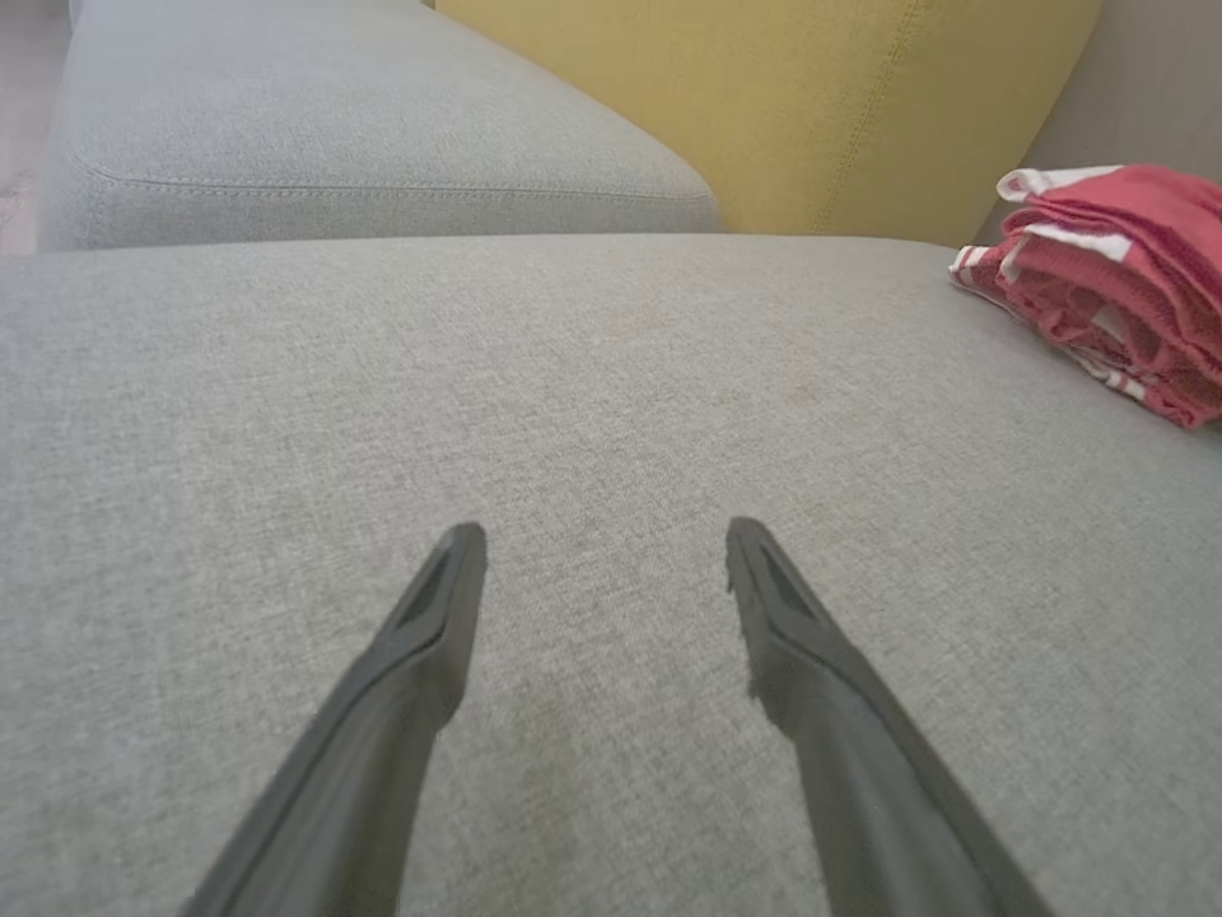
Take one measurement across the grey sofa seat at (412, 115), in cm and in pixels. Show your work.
Real span ≈ 50.1 cm
Edge pixels: (55, 125), (609, 110)
Span in pixels = √((609 - 55)² + (125 - 110)²) = 554 px
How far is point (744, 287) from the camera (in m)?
0.295
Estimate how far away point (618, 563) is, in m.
0.142
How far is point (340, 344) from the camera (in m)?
0.190
